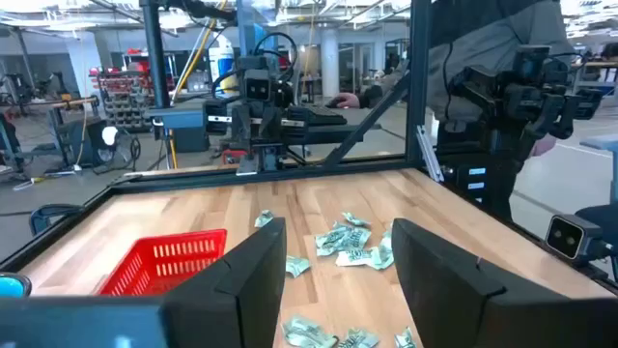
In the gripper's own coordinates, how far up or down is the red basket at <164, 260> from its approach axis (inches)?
Just 6.0 inches down.
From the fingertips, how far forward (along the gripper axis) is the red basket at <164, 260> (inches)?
7.9 inches ahead.
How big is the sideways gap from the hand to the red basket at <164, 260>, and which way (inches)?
I'd say 7.0 inches to the left.
